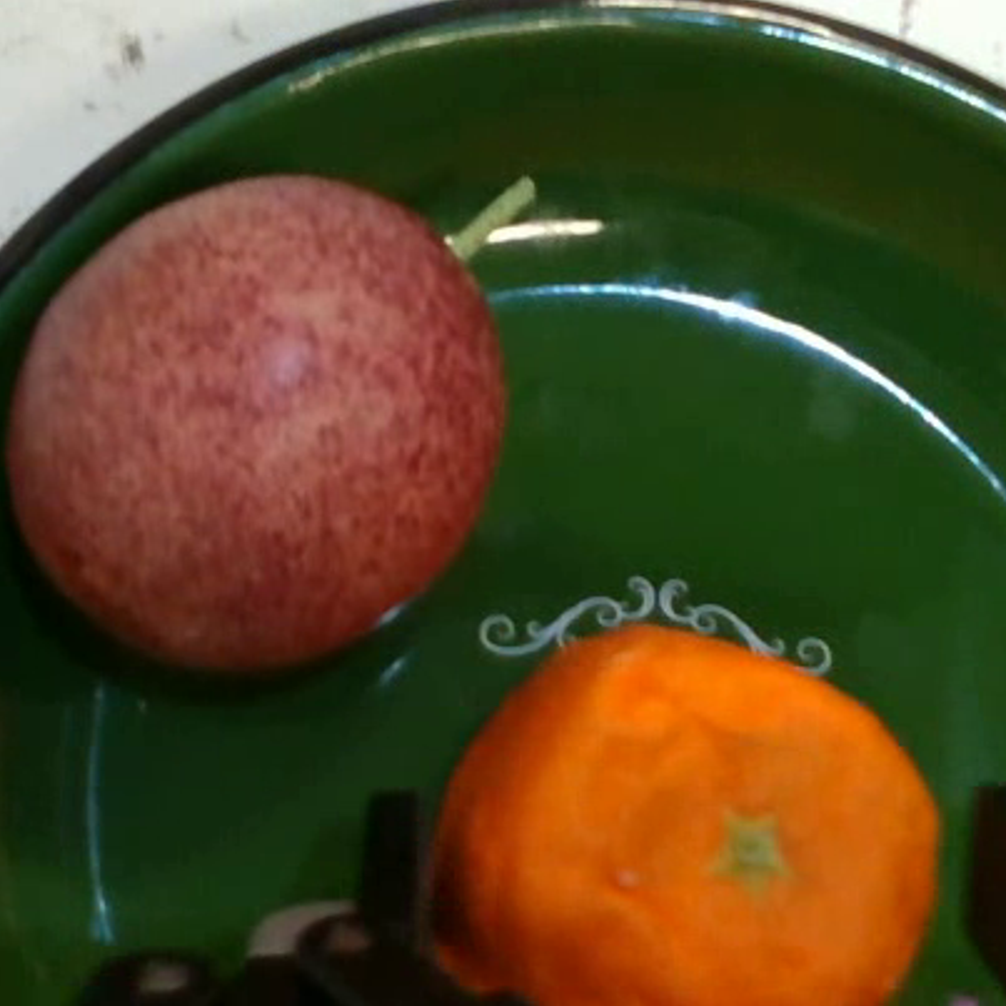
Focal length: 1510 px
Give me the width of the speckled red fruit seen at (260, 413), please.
Approximately 6.6 centimeters
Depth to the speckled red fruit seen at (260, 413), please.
Approximately 17.4 centimeters
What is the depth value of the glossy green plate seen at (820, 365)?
Approximately 24.1 centimeters
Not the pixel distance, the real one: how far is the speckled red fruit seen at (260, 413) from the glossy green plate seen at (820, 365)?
Approximately 10.7 centimeters
